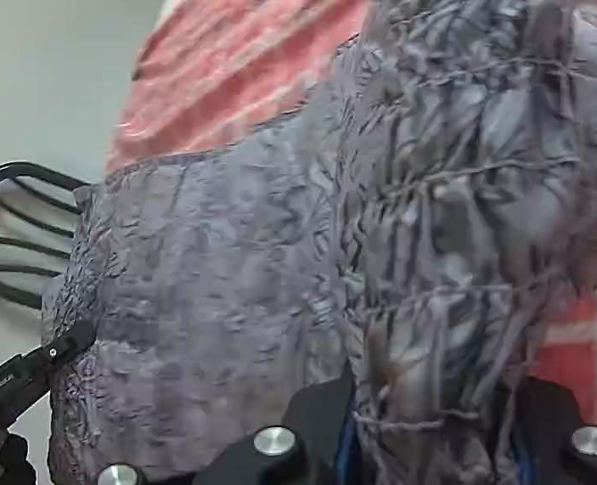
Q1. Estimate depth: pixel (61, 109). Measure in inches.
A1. 51.7 in.

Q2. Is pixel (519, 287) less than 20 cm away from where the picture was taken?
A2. Yes.

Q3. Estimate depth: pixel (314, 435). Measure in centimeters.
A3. 8.9 cm.

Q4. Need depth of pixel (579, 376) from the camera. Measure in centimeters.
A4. 16.3 cm.

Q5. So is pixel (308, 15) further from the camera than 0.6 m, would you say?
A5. No.

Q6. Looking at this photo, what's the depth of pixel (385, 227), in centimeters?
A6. 8.9 cm.

